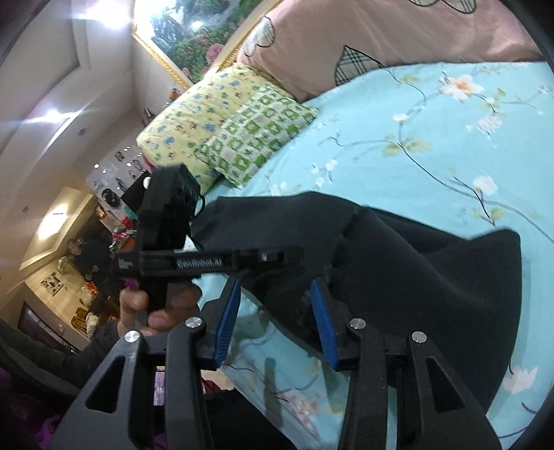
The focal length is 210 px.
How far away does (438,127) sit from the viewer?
0.735ft

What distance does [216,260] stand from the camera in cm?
14.9

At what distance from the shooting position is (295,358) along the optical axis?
0.165m

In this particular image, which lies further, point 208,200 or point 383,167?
point 208,200

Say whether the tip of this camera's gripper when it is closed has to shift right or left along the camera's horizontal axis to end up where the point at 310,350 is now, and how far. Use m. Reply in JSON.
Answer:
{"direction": "right", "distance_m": 0.030}

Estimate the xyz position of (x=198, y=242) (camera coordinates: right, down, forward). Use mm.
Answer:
(-157, 29, 413)

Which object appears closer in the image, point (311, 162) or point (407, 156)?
point (407, 156)

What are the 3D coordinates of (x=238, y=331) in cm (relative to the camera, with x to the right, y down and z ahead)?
(-4.3, 12.2, 22.8)

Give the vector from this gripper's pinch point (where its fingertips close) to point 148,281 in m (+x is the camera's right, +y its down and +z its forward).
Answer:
(-0.112, 0.010, 0.030)

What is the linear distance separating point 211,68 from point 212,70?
19mm

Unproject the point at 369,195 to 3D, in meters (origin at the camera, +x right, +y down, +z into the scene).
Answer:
(0.118, -0.041, 0.248)

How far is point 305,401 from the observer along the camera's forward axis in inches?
4.92

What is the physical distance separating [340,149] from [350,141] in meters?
0.027

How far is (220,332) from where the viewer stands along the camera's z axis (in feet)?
0.249

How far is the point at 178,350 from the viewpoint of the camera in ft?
0.198

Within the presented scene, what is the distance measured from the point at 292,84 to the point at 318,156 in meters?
0.418

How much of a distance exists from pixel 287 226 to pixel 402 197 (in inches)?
5.57

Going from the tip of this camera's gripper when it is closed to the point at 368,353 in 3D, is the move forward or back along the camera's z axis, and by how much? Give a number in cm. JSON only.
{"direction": "back", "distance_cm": 7.0}

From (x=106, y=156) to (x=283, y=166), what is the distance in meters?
3.011

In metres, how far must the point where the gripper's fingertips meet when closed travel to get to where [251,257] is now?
0.046

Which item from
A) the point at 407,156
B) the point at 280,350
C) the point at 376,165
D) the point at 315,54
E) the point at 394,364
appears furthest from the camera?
the point at 315,54

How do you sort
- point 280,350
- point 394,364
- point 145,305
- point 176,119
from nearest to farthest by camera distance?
point 394,364 → point 145,305 → point 280,350 → point 176,119

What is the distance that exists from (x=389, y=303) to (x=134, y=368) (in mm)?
141

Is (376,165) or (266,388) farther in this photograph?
(376,165)

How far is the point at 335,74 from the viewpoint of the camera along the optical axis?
0.500 meters

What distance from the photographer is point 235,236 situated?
339 millimetres

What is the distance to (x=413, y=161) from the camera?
0.225 meters
